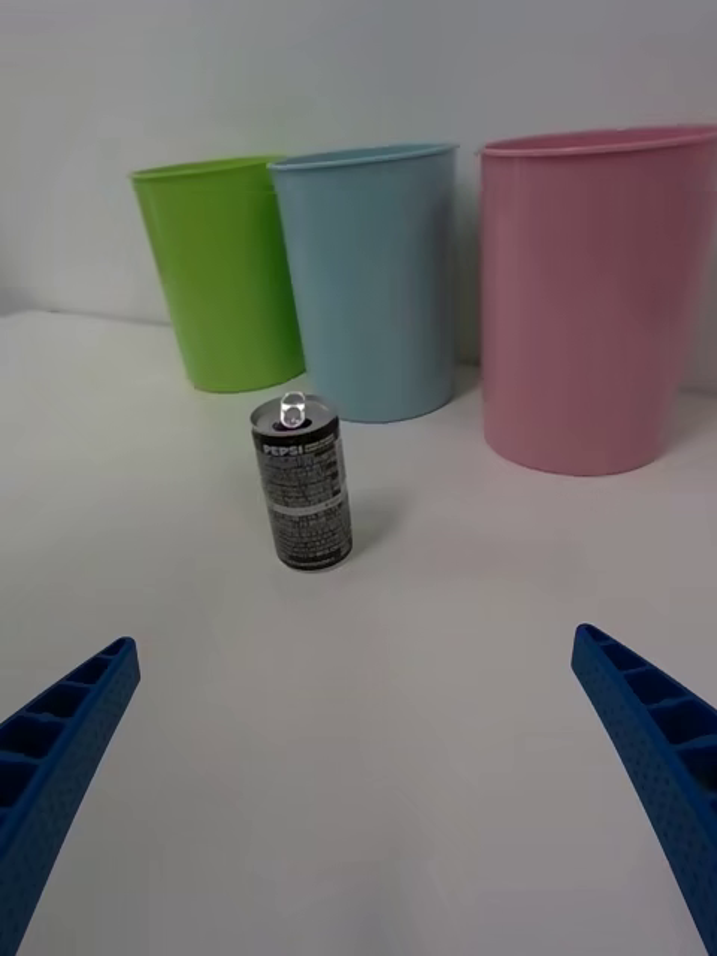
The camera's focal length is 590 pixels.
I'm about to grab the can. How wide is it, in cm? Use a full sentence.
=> From the image, the width of the can is estimated at 4.8 cm.
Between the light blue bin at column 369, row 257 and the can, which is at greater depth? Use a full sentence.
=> Of the light blue bin at column 369, row 257 and the can, the more distant from the viewpoint is the light blue bin.
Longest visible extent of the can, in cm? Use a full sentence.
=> The longest side of the can is approximately 11.2 cm.
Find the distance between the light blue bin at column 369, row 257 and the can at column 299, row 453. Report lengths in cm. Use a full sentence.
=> The real-world distance between the light blue bin at column 369, row 257 and the can at column 299, row 453 is approximately 22.2 cm.
